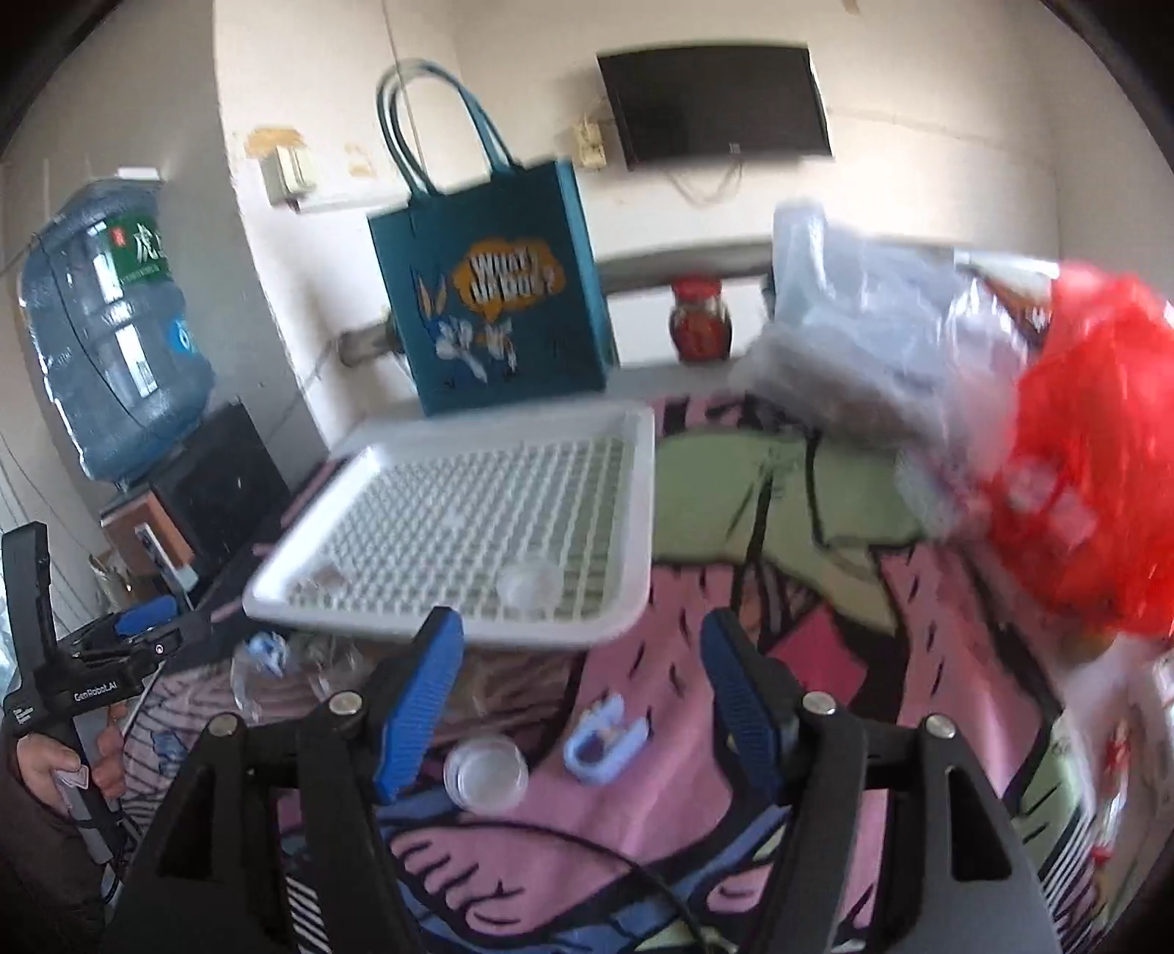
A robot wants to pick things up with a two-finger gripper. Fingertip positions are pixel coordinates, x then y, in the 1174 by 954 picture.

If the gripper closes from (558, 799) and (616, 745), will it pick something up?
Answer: No

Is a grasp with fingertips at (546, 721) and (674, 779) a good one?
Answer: Yes

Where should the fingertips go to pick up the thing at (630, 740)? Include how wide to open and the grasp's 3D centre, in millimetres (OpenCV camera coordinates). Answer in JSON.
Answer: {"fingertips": [[572, 721], [655, 764]], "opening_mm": 47, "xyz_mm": [14, 114, 186]}

